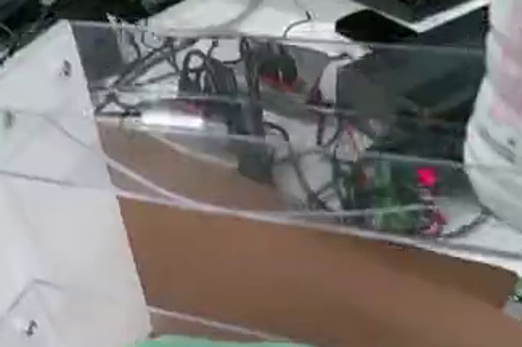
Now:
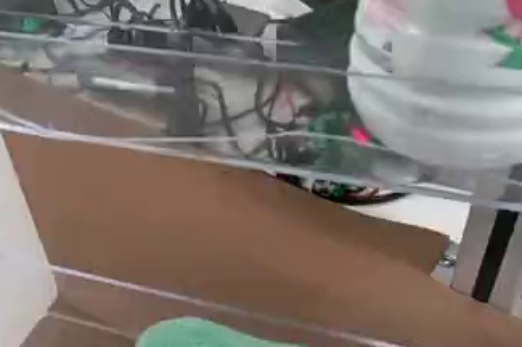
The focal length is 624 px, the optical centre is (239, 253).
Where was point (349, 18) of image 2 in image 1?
[445, 93]
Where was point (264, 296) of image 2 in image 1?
[344, 331]
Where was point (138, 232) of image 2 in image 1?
[221, 270]
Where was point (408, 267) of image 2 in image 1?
[479, 303]
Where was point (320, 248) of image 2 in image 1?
[393, 284]
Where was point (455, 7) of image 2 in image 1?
out of view
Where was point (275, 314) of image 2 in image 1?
out of view
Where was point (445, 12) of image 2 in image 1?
out of view
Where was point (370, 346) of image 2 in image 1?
out of view
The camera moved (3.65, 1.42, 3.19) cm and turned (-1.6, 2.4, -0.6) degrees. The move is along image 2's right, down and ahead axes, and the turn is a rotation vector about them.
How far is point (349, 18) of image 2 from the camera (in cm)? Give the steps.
Same point in image 1: (445, 93)
Lens distortion: small
Corrected for the turn = (445, 93) rotated by (1.6, -2.4, 0.6) degrees = (420, 79)
Disparity in x = 420 - 349 = 71 px
Pixels from centre = 420 - 239 = 181 px
Depth = (focal length * move right - pixels from centre * move ahead) / disparity = (624 * 3.65 - 181 * 3.19) / 71 = (2277.6 - 577.39) / 71 = 1700.21 / 71 = 23.9 cm
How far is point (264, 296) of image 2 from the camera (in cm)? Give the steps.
Same point in image 1: (344, 331)
Lens distortion: small
Corrected for the turn = (344, 331) rotated by (1.6, -2.4, 0.6) degrees = (316, 314)
Disparity in x = 316 - 264 = 52 px
Pixels from centre = 316 - 239 = 77 px
Depth = (focal length * move right - pixels from centre * move ahead) / disparity = (624 * 3.65 - 77 * 3.19) / 52 = (2277.6 - 245.63) / 52 = 2031.97 / 52 = 39.1 cm
